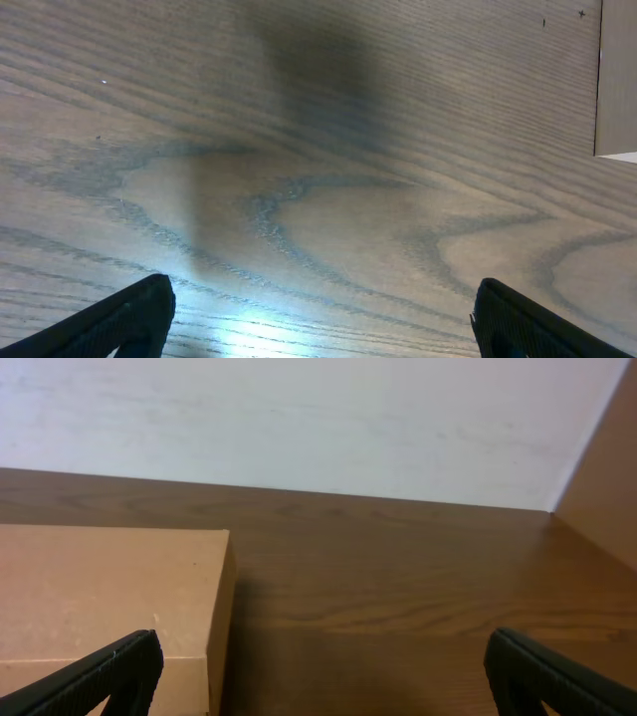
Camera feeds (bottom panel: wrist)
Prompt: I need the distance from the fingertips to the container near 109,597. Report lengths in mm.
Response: 156 millimetres

